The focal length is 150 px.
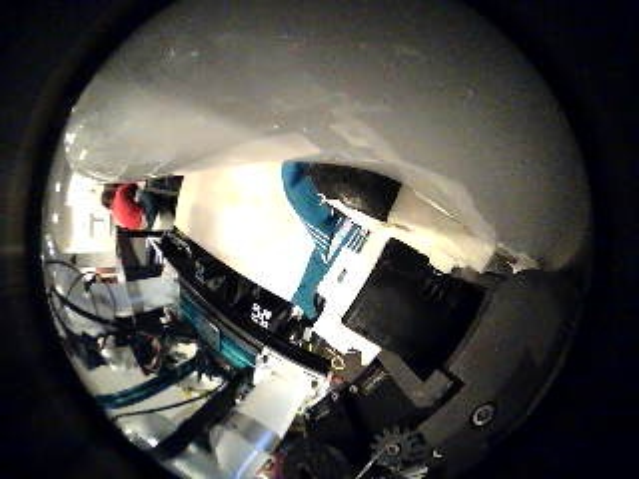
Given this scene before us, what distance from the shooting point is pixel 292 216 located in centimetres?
29.6

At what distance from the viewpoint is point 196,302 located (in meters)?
0.318

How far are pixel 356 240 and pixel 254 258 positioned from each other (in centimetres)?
22.4

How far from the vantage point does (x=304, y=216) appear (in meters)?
0.207

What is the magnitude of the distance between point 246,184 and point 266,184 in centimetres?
6.2

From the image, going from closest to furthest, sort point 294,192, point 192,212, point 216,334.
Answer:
point 294,192
point 216,334
point 192,212

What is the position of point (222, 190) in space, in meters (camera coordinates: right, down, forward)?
(-0.261, -0.126, 0.361)

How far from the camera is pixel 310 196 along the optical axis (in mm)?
209

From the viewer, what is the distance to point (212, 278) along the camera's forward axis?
0.417 metres

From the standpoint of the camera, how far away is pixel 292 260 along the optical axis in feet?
0.960

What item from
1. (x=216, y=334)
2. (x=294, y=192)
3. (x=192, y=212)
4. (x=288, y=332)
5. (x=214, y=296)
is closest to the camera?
(x=294, y=192)

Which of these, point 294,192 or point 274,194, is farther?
point 274,194

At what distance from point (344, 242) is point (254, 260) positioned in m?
0.206

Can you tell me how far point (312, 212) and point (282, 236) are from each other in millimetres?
121

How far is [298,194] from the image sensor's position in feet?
0.677

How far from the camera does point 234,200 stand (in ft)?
1.131

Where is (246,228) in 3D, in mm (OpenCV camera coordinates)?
(-165, -19, 329)

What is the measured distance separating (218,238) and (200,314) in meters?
0.219

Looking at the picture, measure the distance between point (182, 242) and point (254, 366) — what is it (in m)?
0.855

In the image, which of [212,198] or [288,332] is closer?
[212,198]

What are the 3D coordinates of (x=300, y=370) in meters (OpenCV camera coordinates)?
(-0.034, 0.256, 0.227)

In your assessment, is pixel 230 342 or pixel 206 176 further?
pixel 206 176

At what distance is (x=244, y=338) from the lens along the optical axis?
10.91 inches
